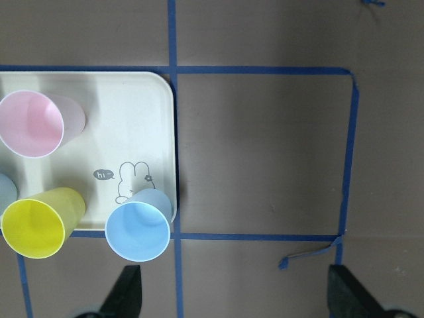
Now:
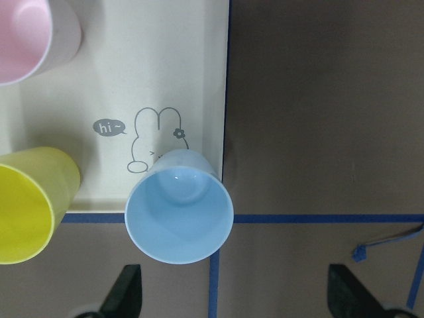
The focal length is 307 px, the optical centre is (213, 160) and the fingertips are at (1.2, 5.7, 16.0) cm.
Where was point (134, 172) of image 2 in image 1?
[120, 203]
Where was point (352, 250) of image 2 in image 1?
[278, 261]
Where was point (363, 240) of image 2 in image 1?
[285, 254]
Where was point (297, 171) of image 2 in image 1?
[231, 202]
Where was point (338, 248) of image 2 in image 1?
[268, 259]
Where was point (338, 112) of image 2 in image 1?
[256, 163]
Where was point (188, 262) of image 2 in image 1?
[144, 260]
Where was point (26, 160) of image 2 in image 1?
[50, 196]
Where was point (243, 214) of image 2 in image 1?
[195, 233]
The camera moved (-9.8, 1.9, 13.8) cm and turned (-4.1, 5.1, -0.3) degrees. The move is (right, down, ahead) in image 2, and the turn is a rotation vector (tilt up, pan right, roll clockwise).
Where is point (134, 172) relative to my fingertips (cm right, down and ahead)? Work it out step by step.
Same point in image 1: (120, 203)
Lens distortion: small
Without the rotation = (120, 203) rotated by (4.1, -5.1, 0.3) degrees = (90, 181)
Shift in x = 90 - 134 = -44 px
Pixels from centre = 90 - 213 = -123 px
Depth = (focal length * move right - pixels from centre * move ahead) / shift = (307 * (-9.8) - (-123) * 13.8) / (-44) = (-3008.6 - (-1697.4)) / (-44) = -1311.2 / (-44) = 29.8 cm
Right of the camera = (x - centre x) * depth / focal length = (134 - 213) * 29.8 / 307 = -7.7 cm
Down from the camera = (y - centre y) * depth / focal length = (172 - 160) * 29.8 / 307 = 1.2 cm
Offset = (right, down, depth) - fingertips = (-7.7, 1.2, 29.8) - (1.2, 5.7, 16.0) = (-8.9, -4.5, 13.8) cm
Would closing now pinch that exact spot? no
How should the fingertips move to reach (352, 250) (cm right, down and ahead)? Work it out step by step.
Same point in image 1: (278, 261)
Lens distortion: small
Without the rotation = (278, 261) rotated by (4.1, -5.1, 0.3) degrees = (248, 236)
Shift in x = 248 - 352 = -104 px
Pixels from centre = 248 - 213 = 35 px
Depth = (focal length * move right - pixels from centre * move ahead) / shift = (307 * (-9.8) - 35 * 13.8) / (-104) = (-3008.6 - 483) / (-104) = -3491.6 / (-104) = 33.6 cm
Right of the camera = (x - centre x) * depth / focal length = (352 - 213) * 33.6 / 307 = 15.2 cm
Down from the camera = (y - centre y) * depth / focal length = (250 - 160) * 33.6 / 307 = 9.9 cm
Offset = (right, down, depth) - fingertips = (15.2, 9.9, 33.6) - (1.2, 5.7, 16.0) = (14.0, 4.2, 17.6) cm
Would closing now pinch that exact spot? no
